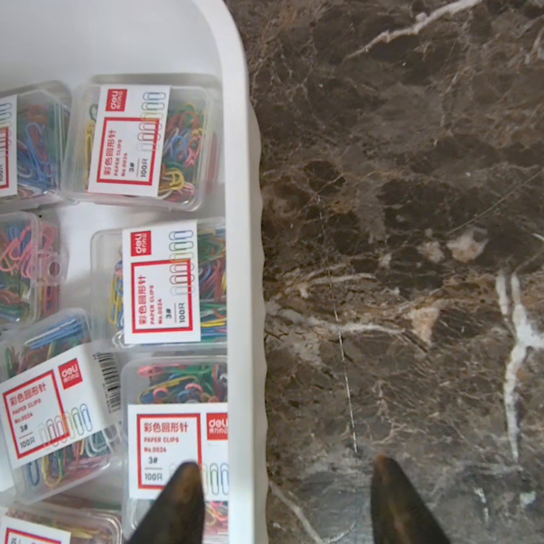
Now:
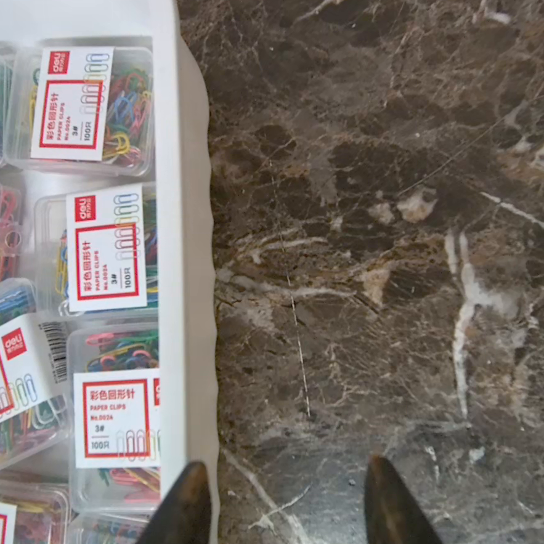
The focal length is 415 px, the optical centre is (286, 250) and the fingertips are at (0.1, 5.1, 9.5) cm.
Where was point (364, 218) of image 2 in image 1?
[413, 256]
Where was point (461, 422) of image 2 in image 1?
[512, 465]
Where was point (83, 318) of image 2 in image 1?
[136, 350]
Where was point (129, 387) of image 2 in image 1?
[183, 421]
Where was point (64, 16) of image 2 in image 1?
[122, 55]
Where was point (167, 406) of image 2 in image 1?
[234, 444]
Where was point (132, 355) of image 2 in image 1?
[184, 388]
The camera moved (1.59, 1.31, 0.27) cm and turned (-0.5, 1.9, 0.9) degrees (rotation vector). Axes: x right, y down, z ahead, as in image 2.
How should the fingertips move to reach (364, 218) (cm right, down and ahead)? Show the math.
In image 1: (413, 256)
Lens distortion: small
Without the rotation = (413, 256) rotated by (0.5, -1.9, -0.9) degrees = (398, 250)
Parallax in x = 398 − 364 = 34 px
Pixels from centre = 398 − 286 = 112 px
Depth = (focal length × move right − pixels from centre × move ahead) ÷ parallax = (415 × 1.59 − 112 × 0.27) ÷ 34 = (659.85 − 30.24) ÷ 34 = 629.61 ÷ 34 = 18.5 cm
Right of the camera = (x − centre x) × depth ÷ focal length = (364 − 286) × 18.5 ÷ 415 = 3.5 cm
Down from the camera = (y − centre y) × depth ÷ focal length = (218 − 250) × 18.5 ÷ 415 = -1.4 cm
From the fingertips = (right, down, depth) − fingertips = (3.5, -1.4, 18.5) − (0.1, 5.1, 9.5) = (3.4, -6.5, 9.0) cm
Between the fingers? no
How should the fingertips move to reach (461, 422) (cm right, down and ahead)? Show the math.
In image 1: (512, 465)
Lens distortion: small
Without the rotation = (512, 465) rotated by (0.5, -1.9, -0.9) degrees = (497, 453)
Parallax in x = 497 − 461 = 36 px
Pixels from centre = 497 − 286 = 211 px
Depth = (focal length × move right − pixels from centre × move ahead) ÷ parallax = (415 × 1.59 − 211 × 0.27) ÷ 36 = (659.85 − 56.97) ÷ 36 = 602.88 ÷ 36 = 16.7 cm
Right of the camera ≈ 7.1 cm
Down from the camera ≈ 6.5 cm
From the fingertips = (right, down, depth) − fingertips = (7.1, 6.5, 16.7) − (0.1, 5.1, 9.5) = (7.0, 1.4, 7.2) cm
Between the fingers? no
